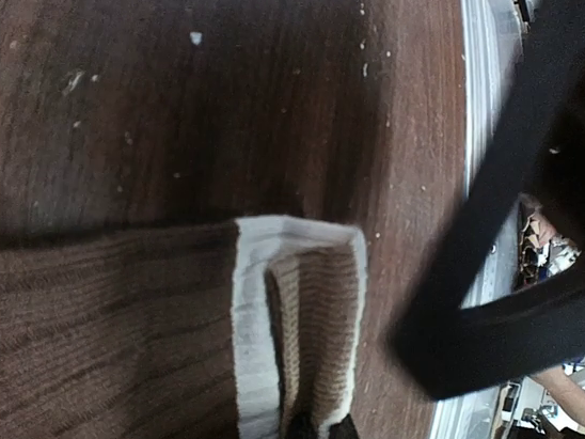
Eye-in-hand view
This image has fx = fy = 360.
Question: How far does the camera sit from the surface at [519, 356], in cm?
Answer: Its depth is about 5.1 cm.

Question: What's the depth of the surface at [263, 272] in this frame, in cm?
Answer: Somewhere near 8.3 cm.

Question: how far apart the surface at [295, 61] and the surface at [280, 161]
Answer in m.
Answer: Approximately 0.028 m.

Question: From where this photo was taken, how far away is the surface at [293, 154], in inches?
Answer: Estimated at 3.6 in.

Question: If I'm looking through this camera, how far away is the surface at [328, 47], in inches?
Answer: 4.0 in.

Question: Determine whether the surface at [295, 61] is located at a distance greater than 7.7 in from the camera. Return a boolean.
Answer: False

